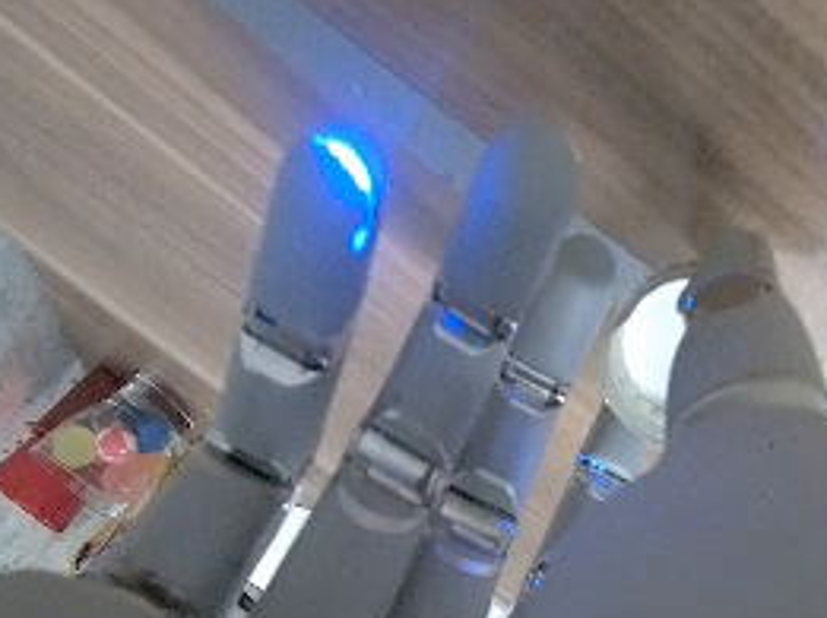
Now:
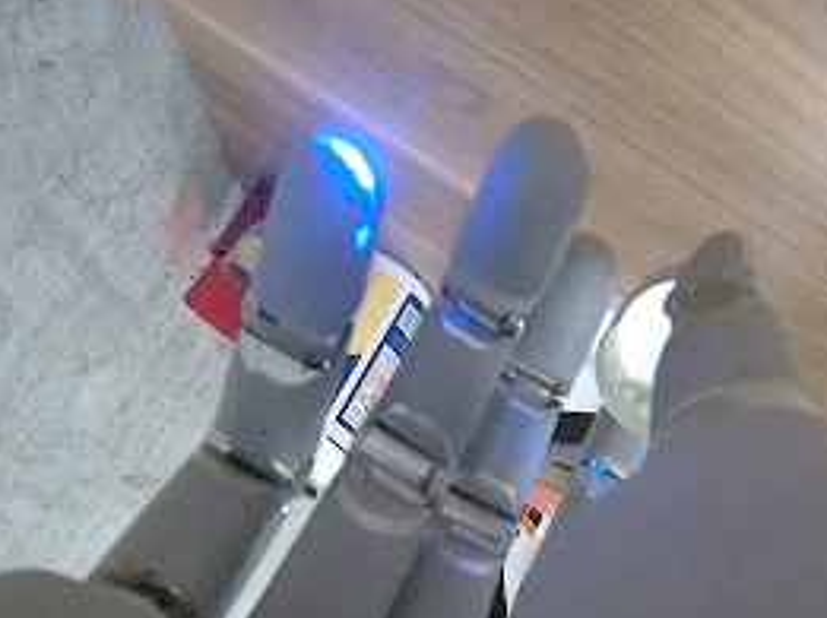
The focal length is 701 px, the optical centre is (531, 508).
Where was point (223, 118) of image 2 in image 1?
[60, 302]
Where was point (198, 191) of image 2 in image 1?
[24, 367]
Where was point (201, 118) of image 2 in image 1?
[36, 298]
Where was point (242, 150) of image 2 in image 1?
[82, 333]
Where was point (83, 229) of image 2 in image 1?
out of view
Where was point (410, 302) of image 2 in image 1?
hidden
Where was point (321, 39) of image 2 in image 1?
[130, 275]
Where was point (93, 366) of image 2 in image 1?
out of view
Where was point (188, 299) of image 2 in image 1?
out of view
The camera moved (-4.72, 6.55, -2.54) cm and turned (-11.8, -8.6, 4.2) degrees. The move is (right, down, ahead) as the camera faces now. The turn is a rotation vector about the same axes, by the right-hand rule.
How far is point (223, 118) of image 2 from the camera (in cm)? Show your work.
Match in image 1: (60, 302)
Lens distortion: small, but non-square pixels can throw off triangulation
Depth by eye ≈ 64.0 cm
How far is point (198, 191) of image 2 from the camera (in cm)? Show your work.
Match in image 1: (24, 367)
Lens distortion: small, but non-square pixels can throw off triangulation
Depth by eye ≈ 69.7 cm
